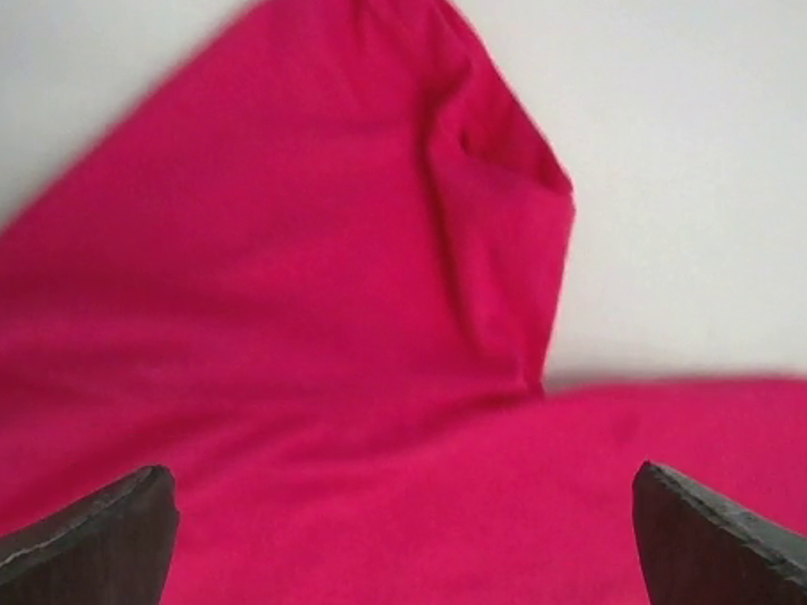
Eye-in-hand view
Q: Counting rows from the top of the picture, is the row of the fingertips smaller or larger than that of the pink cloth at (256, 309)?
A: Larger.
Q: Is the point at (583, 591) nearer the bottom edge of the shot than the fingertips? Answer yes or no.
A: Yes.
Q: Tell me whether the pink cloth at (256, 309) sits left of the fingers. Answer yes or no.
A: Yes.
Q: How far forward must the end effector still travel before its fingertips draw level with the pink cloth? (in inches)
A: 4.1
